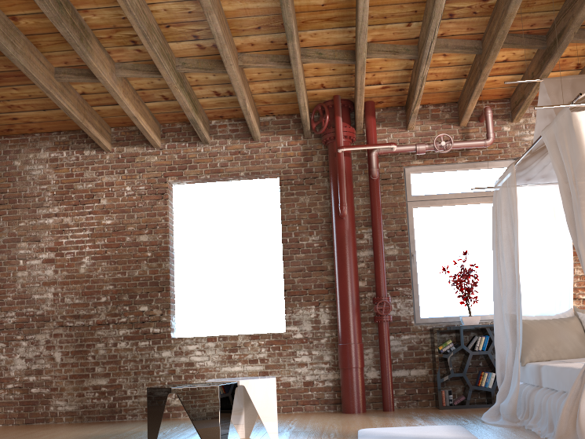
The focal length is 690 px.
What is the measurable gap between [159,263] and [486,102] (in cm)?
413

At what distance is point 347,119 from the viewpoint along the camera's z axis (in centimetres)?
771

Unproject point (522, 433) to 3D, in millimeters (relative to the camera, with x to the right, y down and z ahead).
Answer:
(1689, 1567, 4999)

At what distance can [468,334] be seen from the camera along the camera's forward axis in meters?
7.47

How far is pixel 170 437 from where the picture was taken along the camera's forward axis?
229 inches

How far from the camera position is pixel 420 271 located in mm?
7722

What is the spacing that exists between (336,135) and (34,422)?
15.2 feet

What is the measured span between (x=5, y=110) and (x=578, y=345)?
6230mm

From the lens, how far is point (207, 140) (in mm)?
7969

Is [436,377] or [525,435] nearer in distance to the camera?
[525,435]

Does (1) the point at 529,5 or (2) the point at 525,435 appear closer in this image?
(2) the point at 525,435

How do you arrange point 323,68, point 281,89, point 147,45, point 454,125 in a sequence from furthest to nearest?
point 454,125 > point 281,89 > point 323,68 > point 147,45

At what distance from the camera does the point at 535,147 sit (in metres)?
5.65

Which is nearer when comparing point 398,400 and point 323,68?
point 323,68

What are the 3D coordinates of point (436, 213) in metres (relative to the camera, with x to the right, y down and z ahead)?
(1.62, -0.07, 7.83)

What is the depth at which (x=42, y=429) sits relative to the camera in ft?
23.0

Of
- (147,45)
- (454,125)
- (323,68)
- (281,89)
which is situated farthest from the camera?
(454,125)

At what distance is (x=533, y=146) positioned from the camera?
514 cm

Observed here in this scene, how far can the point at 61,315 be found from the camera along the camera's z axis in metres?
7.87

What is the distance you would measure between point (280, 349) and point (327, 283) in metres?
0.90

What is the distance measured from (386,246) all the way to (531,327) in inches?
83.8

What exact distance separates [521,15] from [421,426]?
11.9 ft

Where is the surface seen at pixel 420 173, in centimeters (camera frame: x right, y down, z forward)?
(146, -52, 792)
